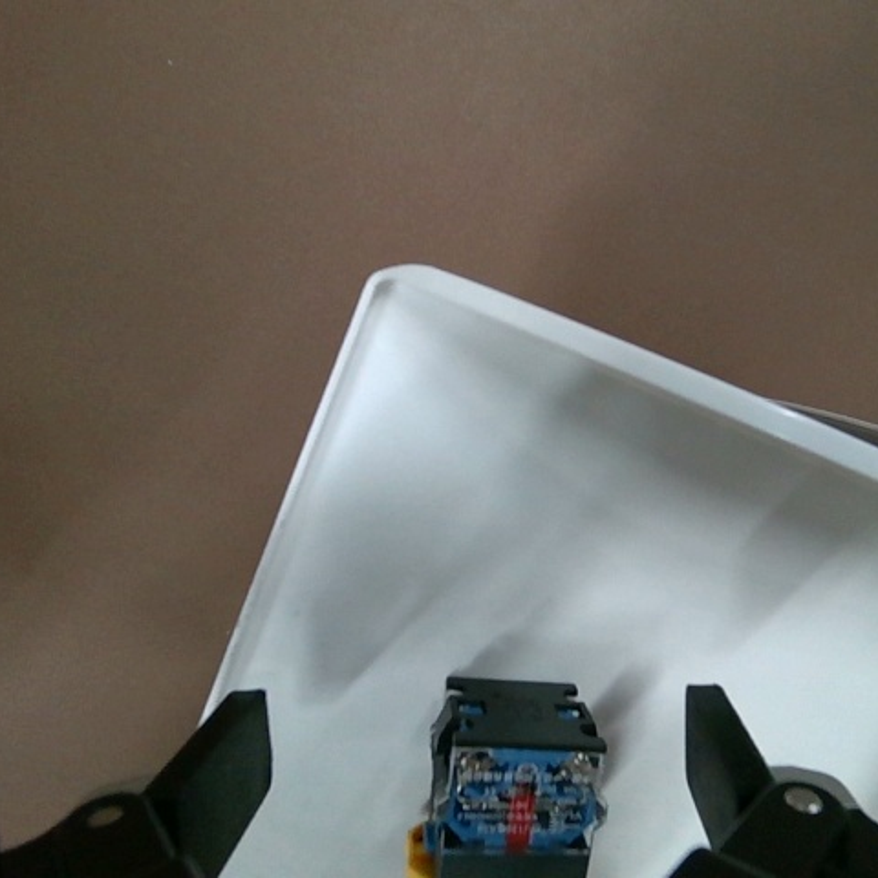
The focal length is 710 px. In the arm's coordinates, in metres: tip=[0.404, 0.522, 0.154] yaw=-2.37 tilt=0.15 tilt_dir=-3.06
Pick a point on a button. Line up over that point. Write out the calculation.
Button: pixel (516, 778)
Going straight down, the gripper lands at: (477, 699)
Gap right in the image ~ 0.007 m
Gap up in the image ~ -0.011 m
Image right, in the arm's axes = (cos(yaw), sin(yaw)) = (cos(-2.37), sin(-2.37)) = (-0.717, -0.697)
Image up, in the arm's axes = (-sin(yaw), cos(yaw)) = (0.697, -0.717)
Move = gap right * image right + gap up * image up = 0.007 * (-0.717, -0.697) + (-0.011) * (0.697, -0.717) = (-0.013, 0.003) m
Goal = tip + move = (0.404, 0.522) + (-0.013, 0.003) = (0.391, 0.525) m
Length of the move = sqrt((-0.013)**2 + 0.003**2) = 0.013 m
Lined up already (within 0.02 m)? 0.013 < 0.02, so yes
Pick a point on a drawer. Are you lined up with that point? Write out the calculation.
Drawer: pixel (540, 476)
Going straight down, the gripper lands at: (477, 699)
Gap right in the image ~ 0.018 m
Gap up in the image ~ 0.048 m
Image right, in the arm's axes = (cos(yaw), sin(yaw)) = (cos(-2.37), sin(-2.37)) = (-0.717, -0.697)
Image up, in the arm's axes = (-sin(yaw), cos(yaw)) = (0.697, -0.717)
Move = gap right * image right + gap up * image up = 0.018 * (-0.717, -0.697) + 0.048 * (0.697, -0.717) = (0.021, -0.047) m
Goal = tip + move = (0.404, 0.522) + (0.021, -0.047) = (0.425, 0.475) m
Length of the move = sqrt(0.021**2 + (-0.047)**2) = 0.051 m
Lined up (within 0.02 m)? 0.051 >= 0.02, so no
